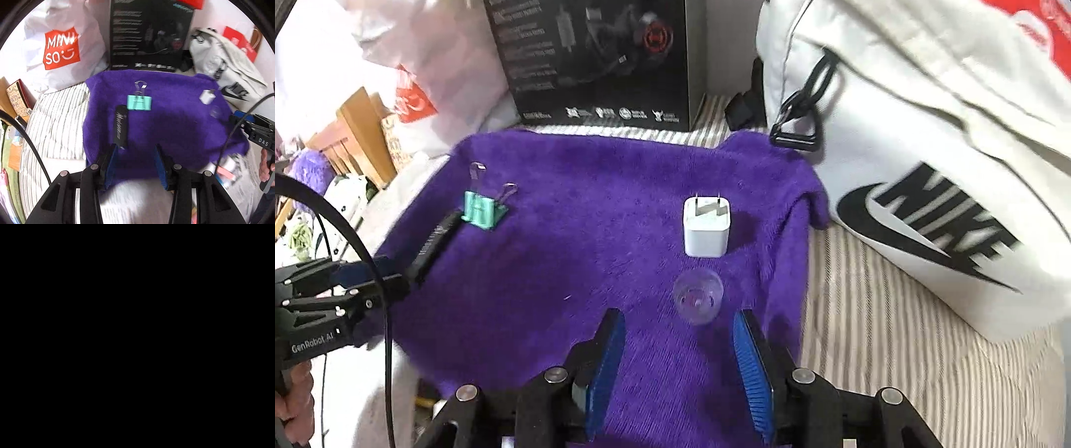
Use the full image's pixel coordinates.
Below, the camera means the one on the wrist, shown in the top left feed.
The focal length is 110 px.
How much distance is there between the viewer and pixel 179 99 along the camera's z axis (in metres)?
0.231

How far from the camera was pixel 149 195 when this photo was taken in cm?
12.5

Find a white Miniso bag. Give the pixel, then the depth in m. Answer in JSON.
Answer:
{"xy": [60, 46], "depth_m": 0.119}

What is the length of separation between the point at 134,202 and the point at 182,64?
16.31 inches

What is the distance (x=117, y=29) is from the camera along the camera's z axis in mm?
177

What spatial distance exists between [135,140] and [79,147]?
0.096 meters

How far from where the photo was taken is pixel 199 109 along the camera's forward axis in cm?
22.1

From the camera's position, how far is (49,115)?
0.181 metres

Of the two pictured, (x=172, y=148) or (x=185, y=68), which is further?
(x=185, y=68)

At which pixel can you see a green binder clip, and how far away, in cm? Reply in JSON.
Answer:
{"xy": [139, 102], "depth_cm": 19.5}

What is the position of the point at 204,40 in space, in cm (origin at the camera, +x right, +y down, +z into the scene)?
(21.5, -24.7, 20.7)

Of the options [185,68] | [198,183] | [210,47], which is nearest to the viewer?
[198,183]

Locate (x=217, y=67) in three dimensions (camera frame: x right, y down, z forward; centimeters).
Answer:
(23.3, -15.1, 20.7)

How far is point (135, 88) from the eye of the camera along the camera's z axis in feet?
0.757

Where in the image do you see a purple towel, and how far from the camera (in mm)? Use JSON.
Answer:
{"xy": [171, 134], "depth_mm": 179}

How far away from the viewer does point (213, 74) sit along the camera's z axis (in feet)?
0.749

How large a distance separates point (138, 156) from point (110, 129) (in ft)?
0.208

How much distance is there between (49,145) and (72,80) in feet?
0.516

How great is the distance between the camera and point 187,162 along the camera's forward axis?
0.150 metres

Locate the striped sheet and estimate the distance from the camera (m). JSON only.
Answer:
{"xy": [56, 124], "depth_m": 0.173}

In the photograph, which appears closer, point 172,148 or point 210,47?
point 172,148
